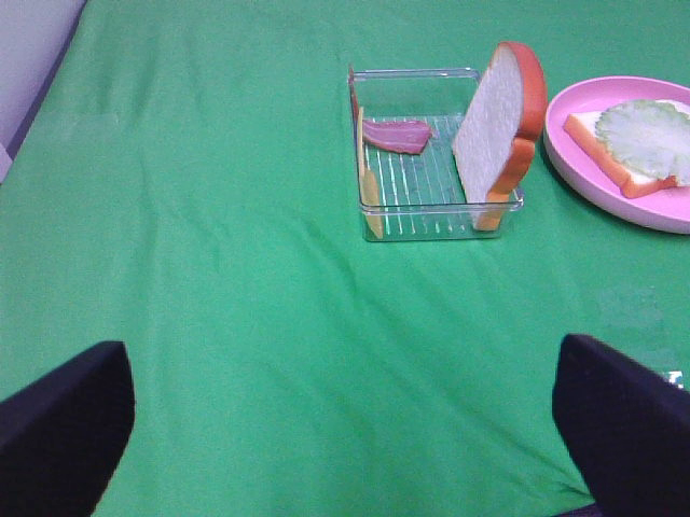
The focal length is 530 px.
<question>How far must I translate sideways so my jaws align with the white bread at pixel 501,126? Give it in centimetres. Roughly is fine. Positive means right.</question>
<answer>13</answer>
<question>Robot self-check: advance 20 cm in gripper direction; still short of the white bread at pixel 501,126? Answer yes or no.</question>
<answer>Yes.</answer>
